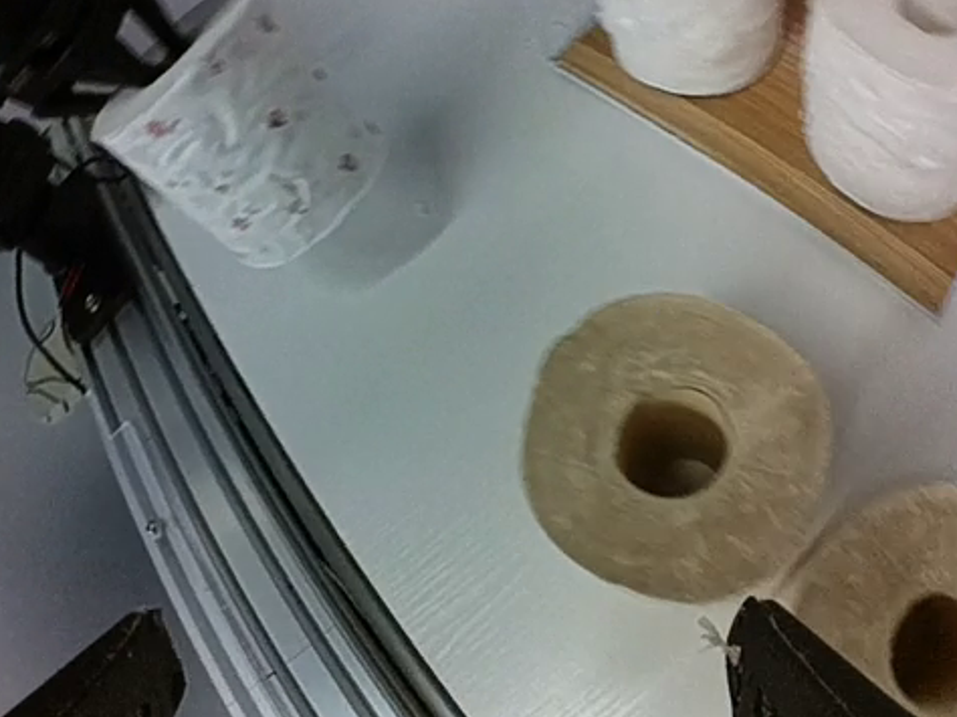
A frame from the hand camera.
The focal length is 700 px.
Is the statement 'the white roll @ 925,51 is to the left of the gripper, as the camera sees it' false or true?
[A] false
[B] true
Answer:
[A]
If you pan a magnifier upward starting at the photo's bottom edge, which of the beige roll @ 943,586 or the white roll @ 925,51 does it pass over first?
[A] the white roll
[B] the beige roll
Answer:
[B]
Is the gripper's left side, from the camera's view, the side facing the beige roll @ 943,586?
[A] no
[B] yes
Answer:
[A]
